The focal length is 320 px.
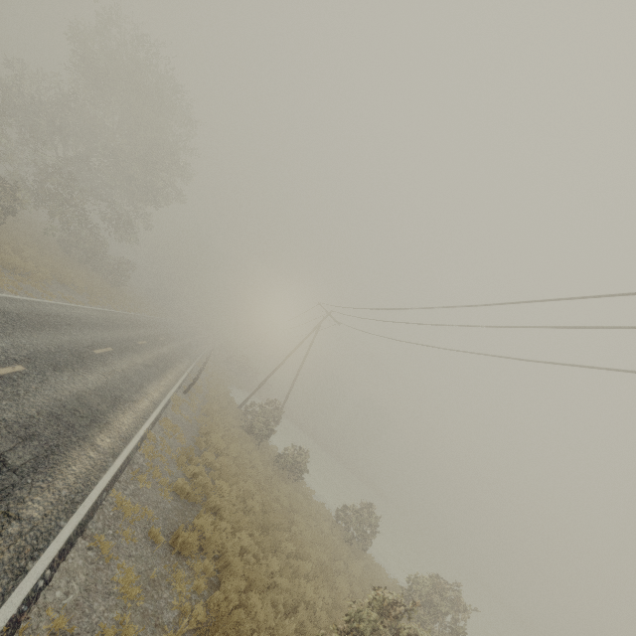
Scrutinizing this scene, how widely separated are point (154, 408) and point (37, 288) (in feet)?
31.1

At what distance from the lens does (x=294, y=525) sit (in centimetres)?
1357

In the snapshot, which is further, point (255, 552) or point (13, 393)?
point (255, 552)

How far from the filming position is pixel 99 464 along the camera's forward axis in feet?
25.7

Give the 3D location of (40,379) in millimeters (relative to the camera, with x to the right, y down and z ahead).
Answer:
(-7779, 1712, 8906)

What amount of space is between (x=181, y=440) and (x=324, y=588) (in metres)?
7.48

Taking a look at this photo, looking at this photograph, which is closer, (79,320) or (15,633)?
(15,633)

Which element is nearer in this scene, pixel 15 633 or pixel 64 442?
pixel 15 633

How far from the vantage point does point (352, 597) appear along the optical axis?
12211mm

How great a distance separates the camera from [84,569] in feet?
17.9

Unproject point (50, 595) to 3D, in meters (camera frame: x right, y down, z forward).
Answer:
(-3.98, 4.13, 4.73)

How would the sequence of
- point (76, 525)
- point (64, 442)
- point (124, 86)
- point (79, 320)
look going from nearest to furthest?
point (76, 525)
point (64, 442)
point (79, 320)
point (124, 86)

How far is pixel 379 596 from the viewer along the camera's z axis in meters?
8.77

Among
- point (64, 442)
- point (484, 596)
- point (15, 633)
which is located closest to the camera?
point (15, 633)

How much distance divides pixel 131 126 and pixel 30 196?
10.1 m

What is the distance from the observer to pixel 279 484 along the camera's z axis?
17.3 metres

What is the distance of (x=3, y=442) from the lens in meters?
6.16

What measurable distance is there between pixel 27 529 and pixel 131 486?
11.0 ft

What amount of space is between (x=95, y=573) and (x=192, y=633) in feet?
7.03

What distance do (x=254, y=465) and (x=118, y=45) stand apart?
1344 inches
